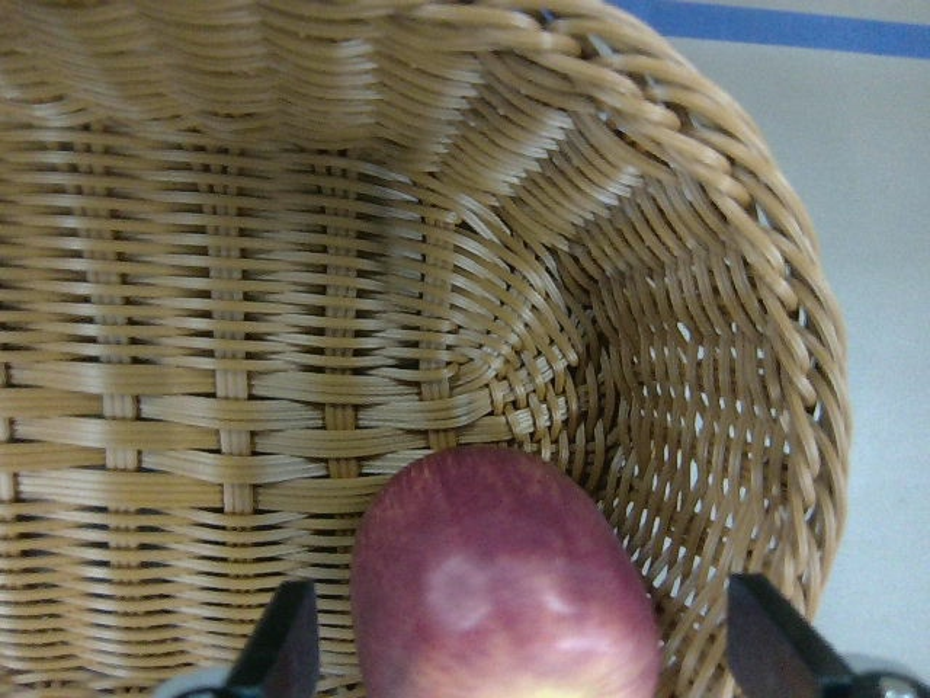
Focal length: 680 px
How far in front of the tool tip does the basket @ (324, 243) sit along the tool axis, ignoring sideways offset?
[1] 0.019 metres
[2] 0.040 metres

2

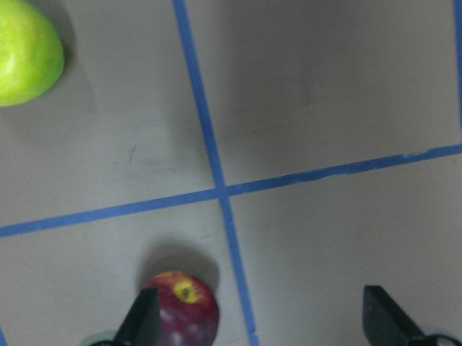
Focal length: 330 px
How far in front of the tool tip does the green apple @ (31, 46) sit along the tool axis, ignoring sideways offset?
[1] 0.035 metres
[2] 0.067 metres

2

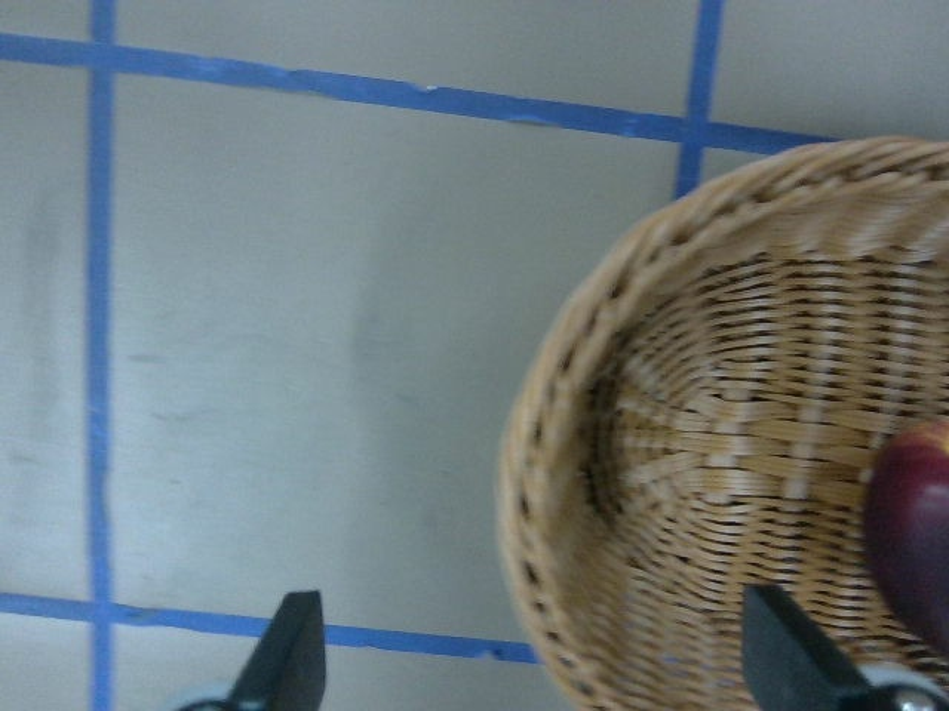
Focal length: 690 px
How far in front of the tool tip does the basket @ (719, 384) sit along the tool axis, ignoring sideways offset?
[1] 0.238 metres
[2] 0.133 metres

2

